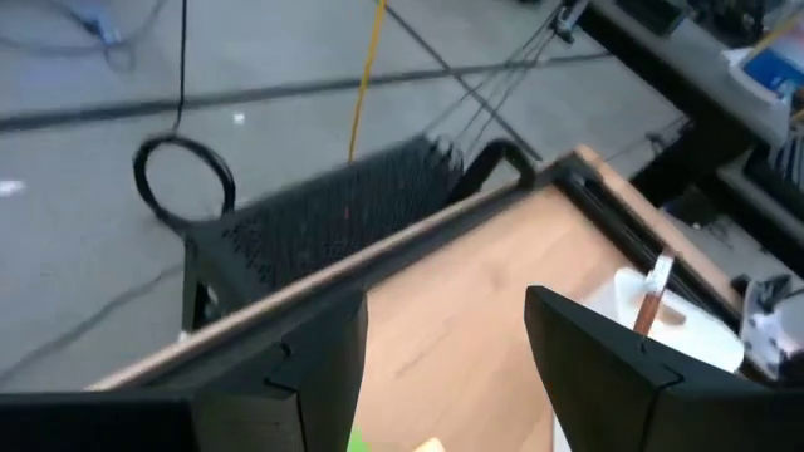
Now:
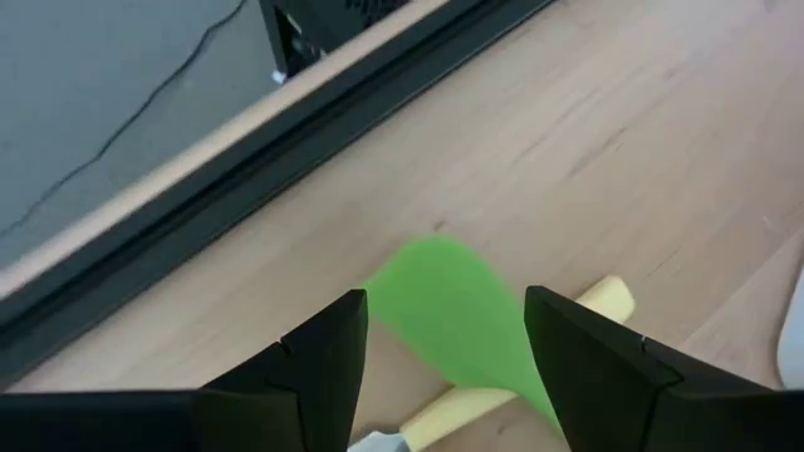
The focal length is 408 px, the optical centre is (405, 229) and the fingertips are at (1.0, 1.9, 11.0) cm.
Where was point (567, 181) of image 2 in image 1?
[392, 385]
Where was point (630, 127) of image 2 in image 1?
[426, 353]
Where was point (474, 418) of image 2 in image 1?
out of view
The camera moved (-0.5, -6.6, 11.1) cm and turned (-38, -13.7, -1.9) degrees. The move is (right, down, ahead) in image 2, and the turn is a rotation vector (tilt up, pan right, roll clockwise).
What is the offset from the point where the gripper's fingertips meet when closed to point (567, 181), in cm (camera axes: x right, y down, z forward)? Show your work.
Same point in image 1: (392, 385)
Lens distortion: small
With the camera's turn undone = (392, 385) rotated by (38, 13.7, 1.9) degrees = (493, 104)
Parallax in y = 104 - 181 = -77 px
Pixels from centre = 104 - 229 = -125 px
Depth = (focal length * move down - pixels from centre * move ahead) / parallax = (408 * (-6.6) - (-125) * 11.1) / (-77) = (-2692.8 - (-1387.5)) / (-77) = -1305.3 / (-77) = 17.0 cm
Right of the camera = (x - centre x) * depth / focal length = (567 - 405) * 17.0 / 408 = 6.8 cm
Down from the camera = (y - centre y) * depth / focal length = (181 - 229) * 17.0 / 408 = -2.0 cm
From the fingertips = (right, down, depth) - fingertips = (6.8, -2.0, 17.0) - (1.0, 1.9, 11.0) = (5.8, -3.9, 6.0) cm
Between the fingers? no
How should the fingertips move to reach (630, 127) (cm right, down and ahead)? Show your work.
Same point in image 1: (426, 353)
Lens distortion: small
With the camera's turn undone = (426, 353) rotated by (38, 13.7, 1.9) degrees = (533, 72)
Parallax in x = 533 - 630 = -97 px
Pixels from centre = 533 - 405 = 128 px
Depth = (focal length * move right - pixels from centre * move ahead) / parallax = (408 * (-0.5) - 128 * 11.1) / (-97) = (-204 - 1420.8) / (-97) = -1624.8 / (-97) = 16.8 cm
Right of the camera = (x - centre x) * depth / focal length = (630 - 405) * 16.8 / 408 = 9.3 cm
Down from the camera = (y - centre y) * depth / focal length = (127 - 229) * 16.8 / 408 = -4.2 cm
From the fingertips = (right, down, depth) - fingertips = (9.3, -4.2, 16.8) - (1.0, 1.9, 11.0) = (8.3, -6.1, 5.8) cm
Between the fingers? no
